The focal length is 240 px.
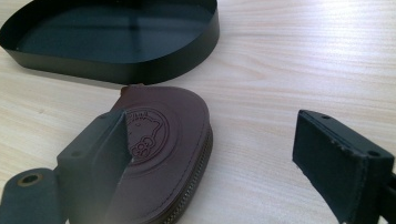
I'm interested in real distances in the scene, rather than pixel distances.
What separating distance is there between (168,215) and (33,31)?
1.164ft

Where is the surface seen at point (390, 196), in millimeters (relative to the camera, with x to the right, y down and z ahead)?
(50, 22, 64)

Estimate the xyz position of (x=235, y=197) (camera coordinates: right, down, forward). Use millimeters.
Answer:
(25, 57, 160)

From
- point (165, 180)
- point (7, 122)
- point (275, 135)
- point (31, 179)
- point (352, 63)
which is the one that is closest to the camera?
point (31, 179)

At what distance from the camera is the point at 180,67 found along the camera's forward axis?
23.0 centimetres

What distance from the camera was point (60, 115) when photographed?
23.1 cm

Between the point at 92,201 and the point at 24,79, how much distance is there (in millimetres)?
280

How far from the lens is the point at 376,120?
178mm

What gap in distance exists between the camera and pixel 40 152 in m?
0.21

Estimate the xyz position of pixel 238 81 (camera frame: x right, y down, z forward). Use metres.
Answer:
(0.036, -0.028, 0.222)

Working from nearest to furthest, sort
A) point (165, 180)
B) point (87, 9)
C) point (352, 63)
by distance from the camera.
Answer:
1. point (165, 180)
2. point (352, 63)
3. point (87, 9)

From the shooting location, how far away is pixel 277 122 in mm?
190

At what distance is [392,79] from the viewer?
197 mm

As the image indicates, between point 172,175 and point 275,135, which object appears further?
point 275,135

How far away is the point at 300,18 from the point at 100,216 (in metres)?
0.27

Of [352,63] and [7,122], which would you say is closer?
[352,63]

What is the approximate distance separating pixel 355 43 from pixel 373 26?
3.3 centimetres

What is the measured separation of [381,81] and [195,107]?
153mm

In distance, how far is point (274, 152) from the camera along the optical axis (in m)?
0.17

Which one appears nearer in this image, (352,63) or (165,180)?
(165,180)

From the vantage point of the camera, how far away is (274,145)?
178 millimetres

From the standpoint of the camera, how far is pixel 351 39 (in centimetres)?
23.2

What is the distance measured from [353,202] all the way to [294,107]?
0.13 metres
